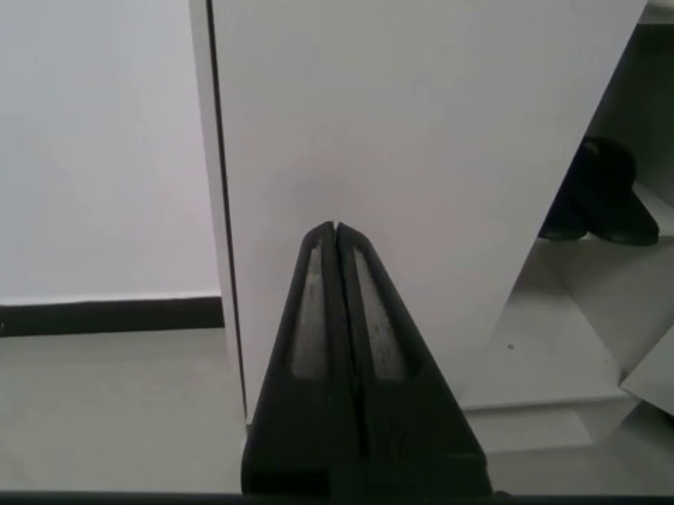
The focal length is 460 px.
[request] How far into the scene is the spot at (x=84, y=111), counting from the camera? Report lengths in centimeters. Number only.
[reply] 50.2
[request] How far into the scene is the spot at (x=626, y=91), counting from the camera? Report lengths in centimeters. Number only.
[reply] 57.7
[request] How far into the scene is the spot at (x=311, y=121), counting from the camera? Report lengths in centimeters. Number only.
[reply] 27.2
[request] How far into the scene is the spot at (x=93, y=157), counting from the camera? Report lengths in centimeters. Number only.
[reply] 53.6
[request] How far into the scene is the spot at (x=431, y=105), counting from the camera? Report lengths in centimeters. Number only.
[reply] 28.0
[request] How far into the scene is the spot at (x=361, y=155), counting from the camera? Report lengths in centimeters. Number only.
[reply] 29.3
